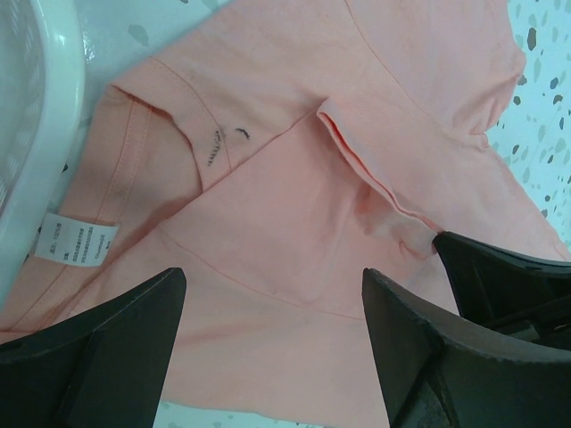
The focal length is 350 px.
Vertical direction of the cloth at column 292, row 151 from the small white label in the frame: up
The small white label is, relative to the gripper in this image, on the left.
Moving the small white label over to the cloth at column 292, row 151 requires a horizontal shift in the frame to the right.
